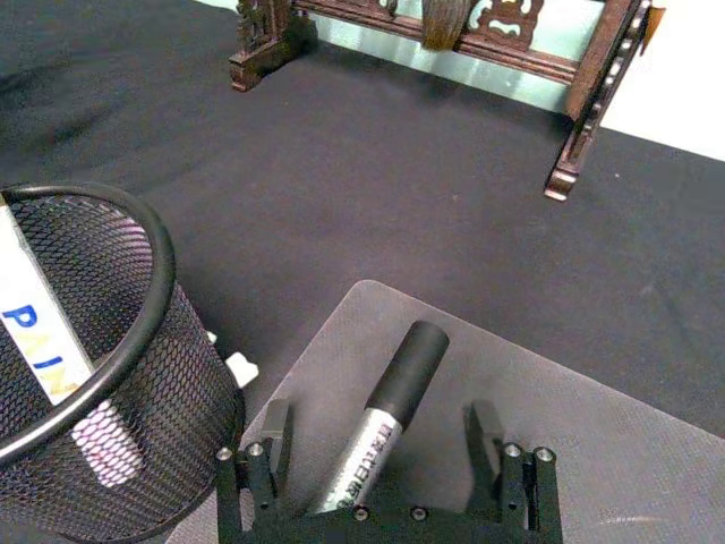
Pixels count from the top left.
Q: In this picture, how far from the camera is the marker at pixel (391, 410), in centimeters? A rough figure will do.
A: 17
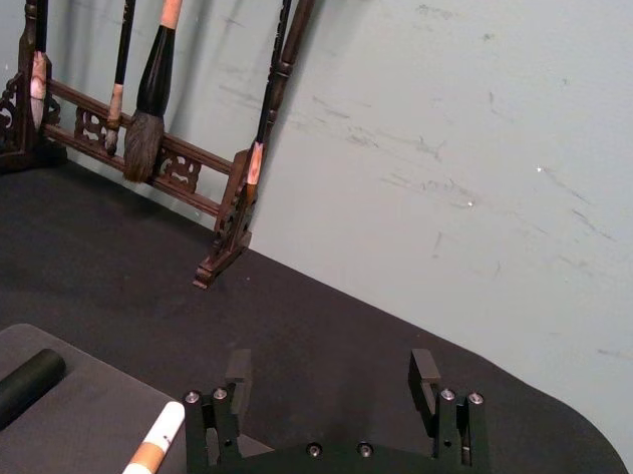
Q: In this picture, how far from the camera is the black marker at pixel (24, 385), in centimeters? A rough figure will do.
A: 22
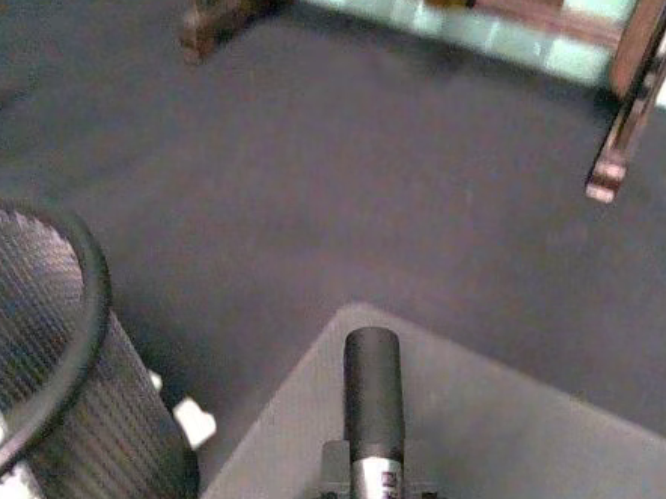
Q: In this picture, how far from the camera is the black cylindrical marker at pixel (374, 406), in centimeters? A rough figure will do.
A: 16
